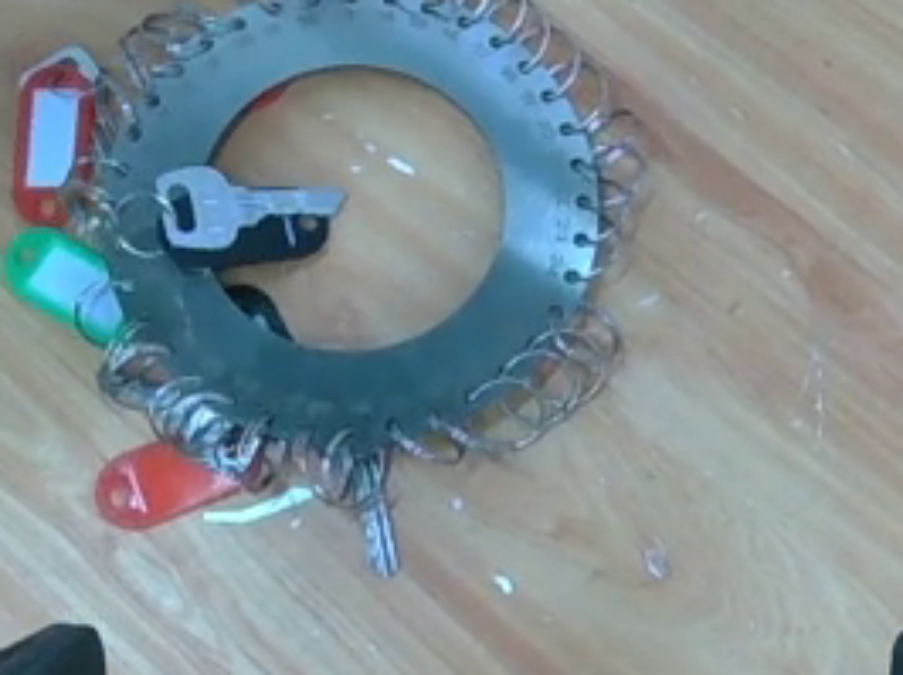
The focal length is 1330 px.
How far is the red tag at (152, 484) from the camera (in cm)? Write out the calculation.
True span ≈ 3.3 cm
Edge pixels: (96, 505), (204, 466)
Apparent span = √((204 − 96)² + (505 − 466)²) = 115 px
Depth = focal length × true span ÷ apparent span = 1330 × 3.3 ÷ 115 = 38.2 cm
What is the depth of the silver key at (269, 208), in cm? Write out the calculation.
True span ≈ 4.9 cm
Edge pixels: (164, 208), (341, 208)
Apparent span = 341 − 164 = 177 px
Depth = focal length × true span ÷ apparent span = 1330 × 4.9 ÷ 177 = 36.8 cm
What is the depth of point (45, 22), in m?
0.396
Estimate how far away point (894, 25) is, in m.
0.388
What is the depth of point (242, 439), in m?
0.372
